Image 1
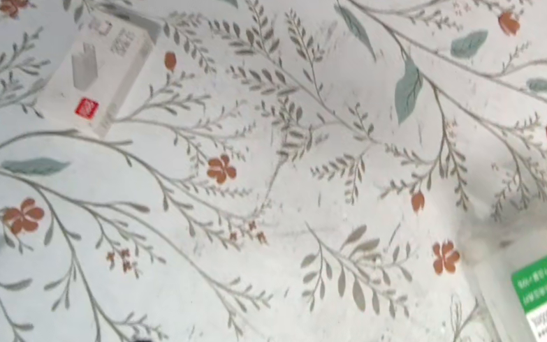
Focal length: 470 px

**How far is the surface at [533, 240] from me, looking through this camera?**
8.5in

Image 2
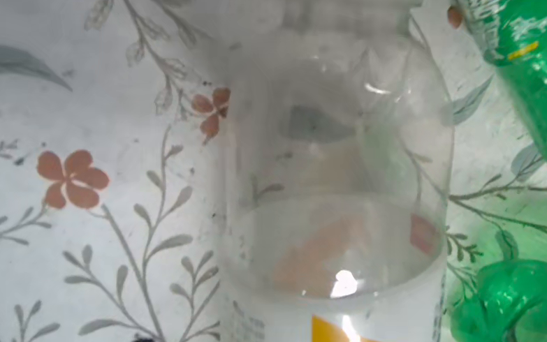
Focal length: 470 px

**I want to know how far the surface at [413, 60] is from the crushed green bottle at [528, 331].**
3.9in

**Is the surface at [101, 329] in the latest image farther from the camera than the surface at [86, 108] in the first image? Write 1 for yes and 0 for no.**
0

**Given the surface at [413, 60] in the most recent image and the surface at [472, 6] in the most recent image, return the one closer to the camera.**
The surface at [472, 6] in the most recent image

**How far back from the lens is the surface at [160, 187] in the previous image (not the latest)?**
10.1in

